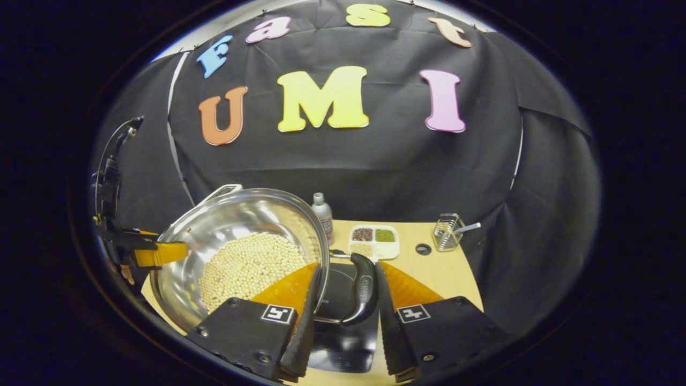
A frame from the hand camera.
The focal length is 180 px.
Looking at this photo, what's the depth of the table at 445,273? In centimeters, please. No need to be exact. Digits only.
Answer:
38
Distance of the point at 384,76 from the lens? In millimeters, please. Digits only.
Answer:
486
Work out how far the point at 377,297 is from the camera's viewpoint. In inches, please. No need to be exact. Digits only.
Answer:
4
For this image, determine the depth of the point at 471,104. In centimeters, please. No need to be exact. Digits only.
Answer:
45
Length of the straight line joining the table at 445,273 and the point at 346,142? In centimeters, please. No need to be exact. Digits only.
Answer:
61
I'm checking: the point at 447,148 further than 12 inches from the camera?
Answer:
yes
